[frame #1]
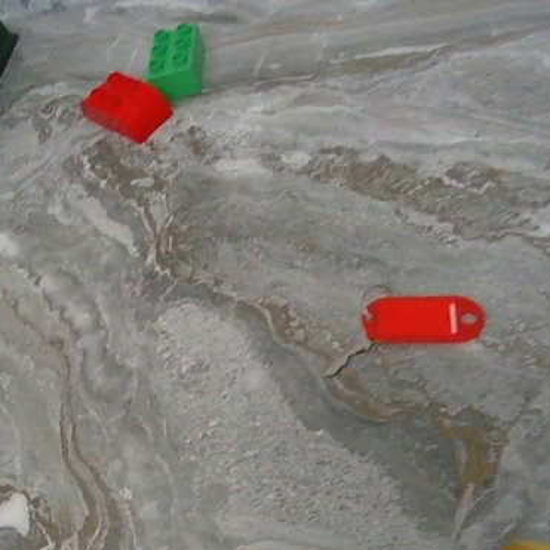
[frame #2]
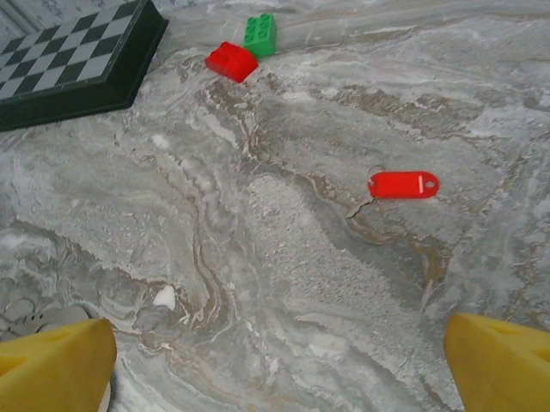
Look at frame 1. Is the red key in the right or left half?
right
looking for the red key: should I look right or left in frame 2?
right
